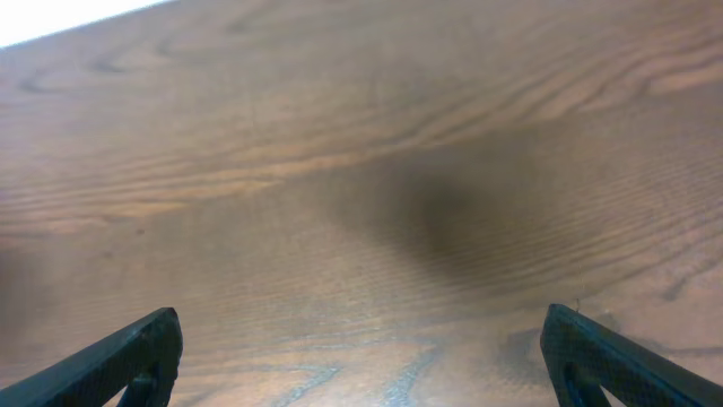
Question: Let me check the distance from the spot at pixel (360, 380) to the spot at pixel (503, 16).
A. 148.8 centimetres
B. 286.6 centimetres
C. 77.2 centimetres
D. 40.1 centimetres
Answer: D

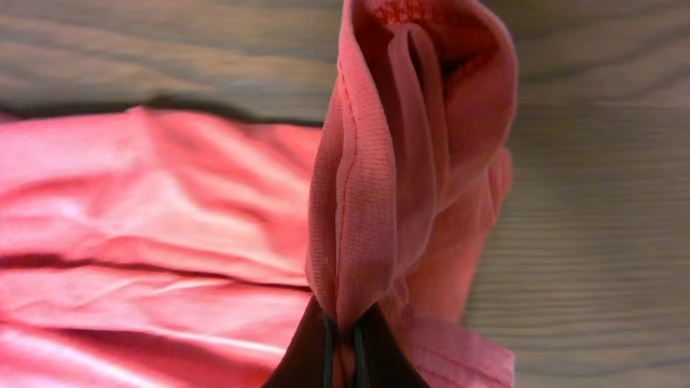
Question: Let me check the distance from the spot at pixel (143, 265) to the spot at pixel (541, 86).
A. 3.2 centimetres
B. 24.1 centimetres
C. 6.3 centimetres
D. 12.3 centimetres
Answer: B

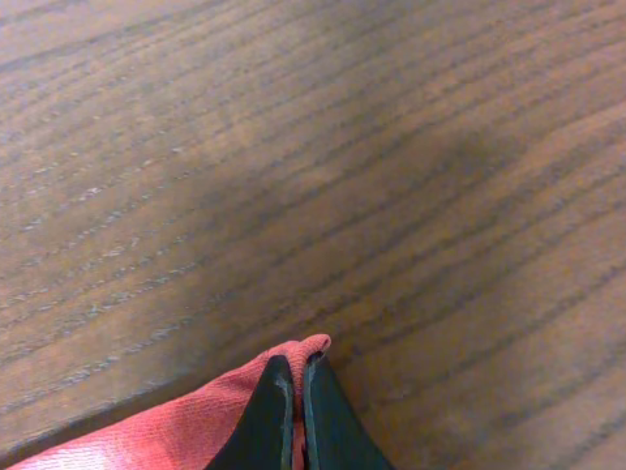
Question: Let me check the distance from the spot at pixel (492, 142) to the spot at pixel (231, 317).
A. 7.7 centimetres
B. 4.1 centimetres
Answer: A

